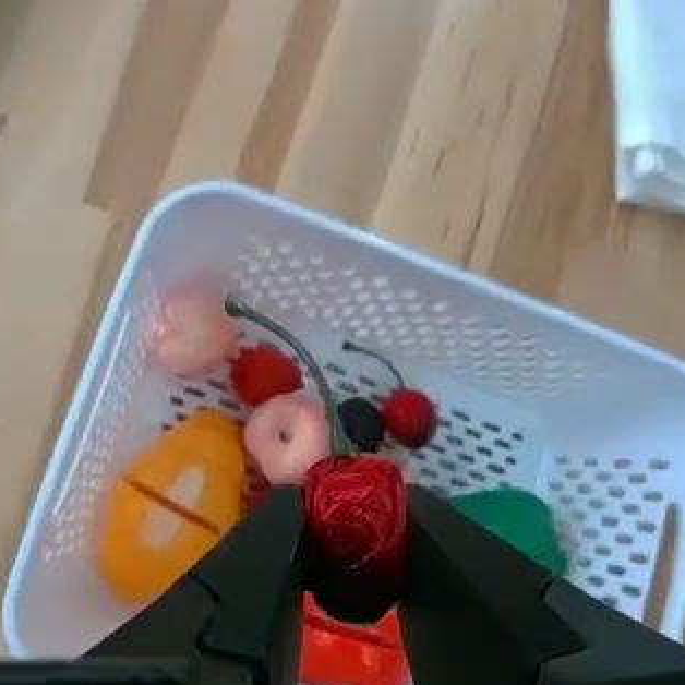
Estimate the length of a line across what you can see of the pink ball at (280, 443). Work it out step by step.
Real size ~ 2.9 cm
Endpoints: (253, 459), (324, 419)
Size in pixels = sqrt((324 - 253)**2 + (459 - 419)**2) = 81 px
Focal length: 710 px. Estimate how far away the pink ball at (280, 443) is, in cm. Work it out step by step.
Distance from the camera = focal length * real size / size in pixels = 710 * 2.9 / 81 = 25.4 cm
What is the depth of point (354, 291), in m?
0.244
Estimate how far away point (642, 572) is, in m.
0.235
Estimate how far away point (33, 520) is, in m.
0.183
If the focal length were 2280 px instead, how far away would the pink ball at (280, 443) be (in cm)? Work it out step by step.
Distance from the camera = focal length * real size / size in pixels = 2280 * 2.9 / 81 = 81.6 cm
